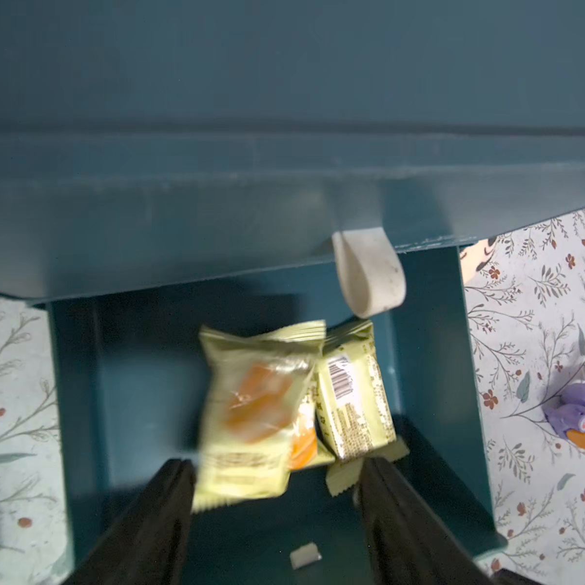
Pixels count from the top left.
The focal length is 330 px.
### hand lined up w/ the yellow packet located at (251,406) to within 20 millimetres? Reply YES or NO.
NO.

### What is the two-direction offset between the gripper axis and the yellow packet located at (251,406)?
16 millimetres to the left and 31 millimetres down.

